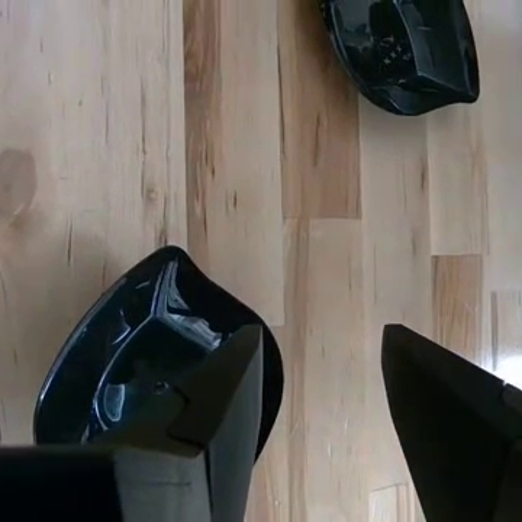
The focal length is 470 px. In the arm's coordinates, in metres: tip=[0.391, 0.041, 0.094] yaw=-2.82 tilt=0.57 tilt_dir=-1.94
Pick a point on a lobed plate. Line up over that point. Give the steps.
Lobed plate: at (137, 361)
Spot straight below the gripper: (218, 319)
Error right in the picture ≈ -0.035 m
Error up in the picture ≈ -0.016 m
Picture right, in the arm's axes = (cos(yaw), sin(yaw)) = (cos(-2.82), sin(-2.82)) = (-0.949, -0.316)
Picture up, in the arm's axes = (-sin(yaw), cos(yaw)) = (0.316, -0.949)
Move = error right × picture right + error up × picture up = -0.035 × (-0.949, -0.316) + (-0.016) × (0.316, -0.949) = (0.028, 0.026) m
Target = tip + move = (0.391, 0.041) + (0.028, 0.026) = (0.419, 0.067) m
Distance to move = √(0.028² + 0.026²) = 0.038 m
Lined up already (within 0.02 m)? 0.038 ≥ 0.02, so no
